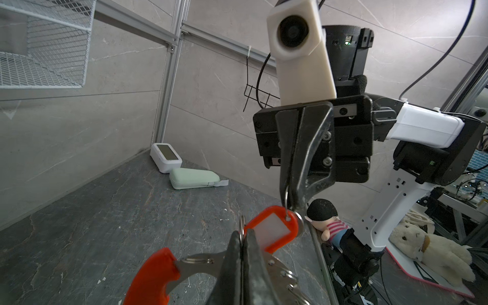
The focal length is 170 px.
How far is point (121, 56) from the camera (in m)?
0.467
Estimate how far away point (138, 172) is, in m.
0.577
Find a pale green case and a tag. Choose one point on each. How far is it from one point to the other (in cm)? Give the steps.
Pale green case: pixel (185, 178), depth ≈ 57.8 cm
Tag: pixel (277, 231), depth ≈ 9.9 cm
Gap across the image ≈ 22.4 cm
Depth gap = 57.8 − 9.9 = 47.9 cm
Straight-line distance = √(gap across the image² + depth gap²) = √(22.4² + 47.9²) = 52.9 cm
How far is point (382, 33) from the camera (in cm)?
57.7
